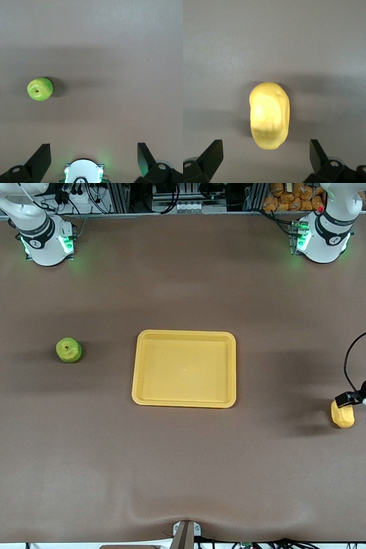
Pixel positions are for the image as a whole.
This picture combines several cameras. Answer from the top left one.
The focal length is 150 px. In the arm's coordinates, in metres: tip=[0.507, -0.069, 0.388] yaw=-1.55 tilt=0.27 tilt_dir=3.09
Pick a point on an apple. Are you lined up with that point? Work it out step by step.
Apple: pixel (40, 89)
Where the gripper would land: (101, 67)
Error right in the image ≈ -0.204 m
Error up in the image ≈ -0.057 m
Image right, in the arm's axes = (cos(yaw), sin(yaw)) = (cos(-1.55), sin(-1.55)) = (0.021, -1.000)
Image up, in the arm's axes = (-sin(yaw), cos(yaw)) = (1.000, 0.021)
Move = error right * image right + error up * image up = -0.204 * (0.021, -1.000) + (-0.057) * (1.000, 0.021) = (-0.061, 0.203) m
Goal = tip + move = (0.507, -0.069) + (-0.061, 0.203) = (0.446, 0.134) m
Length of the move = sqrt((-0.061)^2 + 0.203^2) = 0.212 m
Lined up (within 0.02 m)? 0.212 >= 0.02, so no
